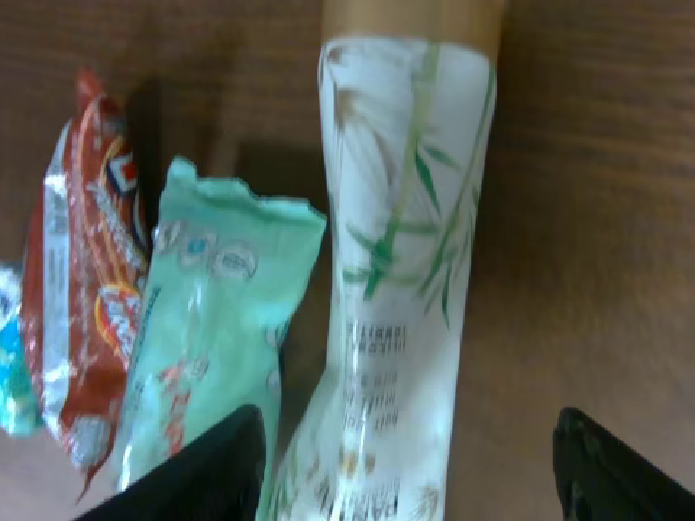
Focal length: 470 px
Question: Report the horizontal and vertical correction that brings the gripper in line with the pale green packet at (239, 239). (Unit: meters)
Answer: 0.052 meters to the left, then 0.016 meters up

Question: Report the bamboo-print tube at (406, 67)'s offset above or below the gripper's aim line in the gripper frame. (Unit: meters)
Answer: 0.066 meters up

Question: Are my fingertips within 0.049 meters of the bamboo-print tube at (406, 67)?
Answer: No

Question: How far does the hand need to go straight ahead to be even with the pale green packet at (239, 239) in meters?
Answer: 0.063 meters

